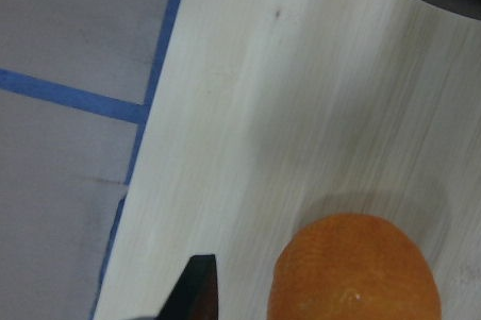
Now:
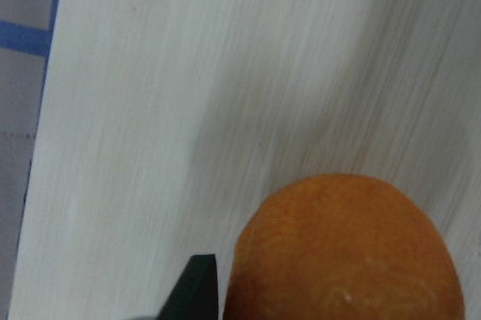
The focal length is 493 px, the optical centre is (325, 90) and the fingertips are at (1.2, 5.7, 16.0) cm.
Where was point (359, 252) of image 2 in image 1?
[365, 265]
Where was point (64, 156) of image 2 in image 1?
[148, 197]
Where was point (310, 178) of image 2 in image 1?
[330, 215]
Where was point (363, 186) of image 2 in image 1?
[369, 222]
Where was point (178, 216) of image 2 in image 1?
[229, 245]
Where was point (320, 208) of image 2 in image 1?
[338, 236]
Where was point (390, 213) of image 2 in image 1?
[387, 240]
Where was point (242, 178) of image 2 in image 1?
[279, 216]
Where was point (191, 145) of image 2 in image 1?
[242, 191]
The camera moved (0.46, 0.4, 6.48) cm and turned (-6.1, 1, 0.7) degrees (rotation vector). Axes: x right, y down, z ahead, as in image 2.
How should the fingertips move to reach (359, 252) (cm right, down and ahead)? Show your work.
Match in image 1: (365, 265)
Lens distortion: small
Corrected for the turn = (365, 265) rotated by (6.1, -1, -0.7) degrees = (357, 207)
Shift in y = 207 - 252 = -45 px
Pixels from centre = 207 - 90 = 117 px
Depth = (focal length · move down - pixels from centre · move ahead) / shift = (493 · 0.4 - 117 · 6.48) / (-45) = (197.2 - 758.16) / (-45) = -560.96 / (-45) = 12.5 cm
Right of the camera = (x - centre x) · depth / focal length = (359 - 325) · 12.5 / 493 = 0.9 cm
Down from the camera = (y - centre y) · depth / focal length = (252 - 90) · 12.5 / 493 = 4.1 cm
From the fingertips = (right, down, depth) - fingertips = (0.9, 4.1, 12.5) - (1.2, 5.7, 16.0) = (-0.3, -1.6, -3.5) cm
Between the fingers? no
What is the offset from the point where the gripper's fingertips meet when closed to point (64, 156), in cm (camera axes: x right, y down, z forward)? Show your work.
Match in image 1: (148, 197)
Lens distortion: small
Corrected for the turn = (148, 197) rotated by (6.1, -1, -0.7) degrees = (142, 146)
Shift in x = 142 - 64 = 78 px
Pixels from centre = 142 - 325 = -183 px
Depth = (focal length · move right - pixels from centre · move ahead) / shift = (493 · 0.46 - (-183) · 6.48) / 78 = (226.78 - (-1185.84)) / 78 = 1412.62 / 78 = 18.1 cm
Right of the camera = (x - centre x) · depth / focal length = (64 - 325) · 18.1 / 493 = -9.6 cm
Down from the camera = (y - centre y) · depth / focal length = (156 - 90) · 18.1 / 493 = 2.4 cm
From the fingertips = (right, down, depth) - fingertips = (-9.6, 2.4, 18.1) - (1.2, 5.7, 16.0) = (-10.8, -3.3, 2.1) cm
Between the fingers? no
